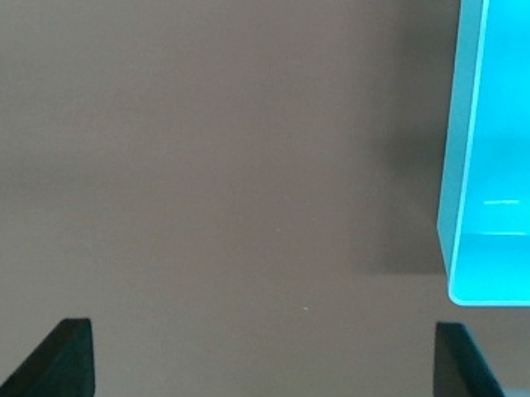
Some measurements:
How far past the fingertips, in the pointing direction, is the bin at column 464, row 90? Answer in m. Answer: 0.309
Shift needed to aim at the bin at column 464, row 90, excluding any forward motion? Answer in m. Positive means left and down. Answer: (-0.139, -0.051)
